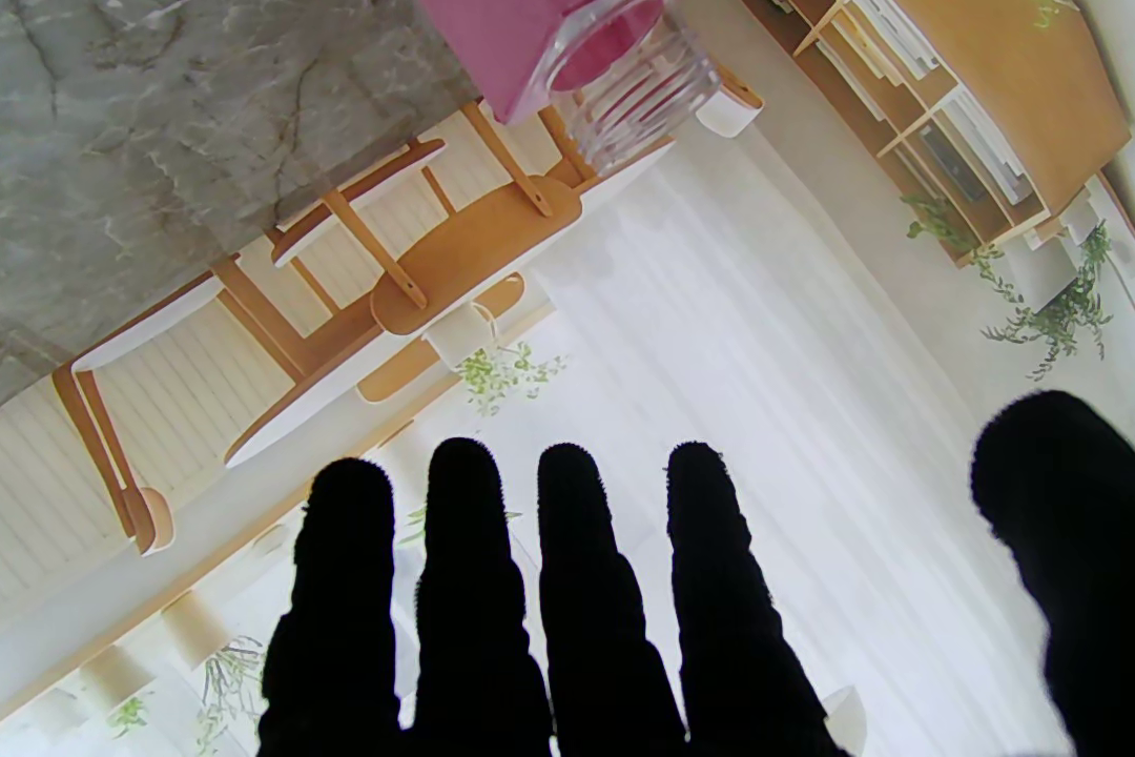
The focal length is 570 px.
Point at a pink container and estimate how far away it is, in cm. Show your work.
Position in the image: (604, 59)
Edge pixels: (478, 86), (718, 86)
Size in the image = 718 - 478 = 240 px
Actual size: about 7.0 cm
Distance = focal length * actual size / size in the image = 570 * 7.0 / 240 = 16.6 cm
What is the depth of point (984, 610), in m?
0.456
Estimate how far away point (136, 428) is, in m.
0.423
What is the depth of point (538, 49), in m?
0.142
